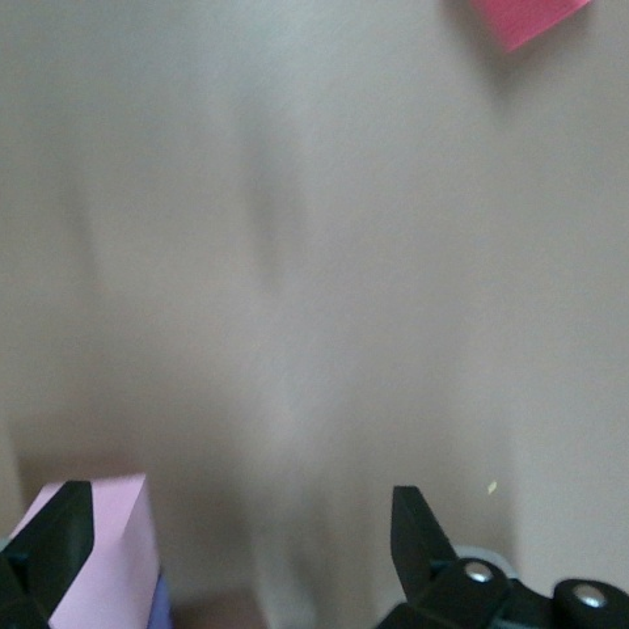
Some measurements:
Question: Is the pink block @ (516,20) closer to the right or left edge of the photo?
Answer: right

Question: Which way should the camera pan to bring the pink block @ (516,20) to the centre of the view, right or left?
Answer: right

